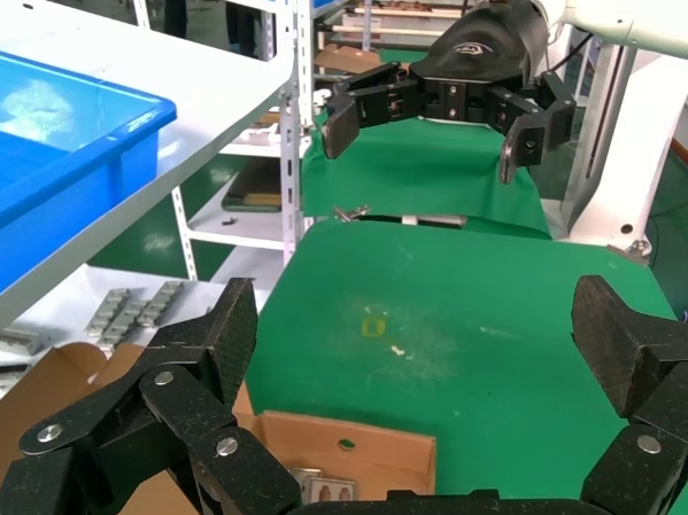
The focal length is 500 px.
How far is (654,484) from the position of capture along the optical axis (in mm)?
74

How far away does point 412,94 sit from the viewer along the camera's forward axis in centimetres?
32.8

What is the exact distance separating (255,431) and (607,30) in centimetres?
56.4

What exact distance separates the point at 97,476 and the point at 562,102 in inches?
11.04

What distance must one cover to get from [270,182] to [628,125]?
1.35 m

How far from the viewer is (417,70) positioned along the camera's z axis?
1.082 ft

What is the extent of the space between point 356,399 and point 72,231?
0.36 metres

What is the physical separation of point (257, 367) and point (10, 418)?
9.87 inches

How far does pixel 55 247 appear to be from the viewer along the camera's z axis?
334 mm

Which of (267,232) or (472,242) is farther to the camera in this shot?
(267,232)

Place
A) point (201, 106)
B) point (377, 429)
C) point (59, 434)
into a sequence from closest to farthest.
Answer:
point (59, 434) → point (377, 429) → point (201, 106)

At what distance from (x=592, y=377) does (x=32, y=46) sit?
0.81 metres

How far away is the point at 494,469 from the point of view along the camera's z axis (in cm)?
50.6

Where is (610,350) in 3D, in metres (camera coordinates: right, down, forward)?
(0.072, 0.025, 0.129)

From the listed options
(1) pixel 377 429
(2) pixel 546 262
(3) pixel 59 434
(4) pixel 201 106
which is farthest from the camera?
(2) pixel 546 262

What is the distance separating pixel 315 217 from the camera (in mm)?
1479

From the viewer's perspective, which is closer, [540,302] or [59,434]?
[59,434]

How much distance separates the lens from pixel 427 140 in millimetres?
1339

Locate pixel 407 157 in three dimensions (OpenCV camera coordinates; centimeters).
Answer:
(17.4, -27.3, 135.8)

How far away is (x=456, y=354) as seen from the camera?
643 millimetres

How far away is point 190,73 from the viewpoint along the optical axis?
0.67 m

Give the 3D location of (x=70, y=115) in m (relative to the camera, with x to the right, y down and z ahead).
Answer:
(-0.232, -0.122, 0.441)

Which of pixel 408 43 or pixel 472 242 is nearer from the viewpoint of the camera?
pixel 472 242
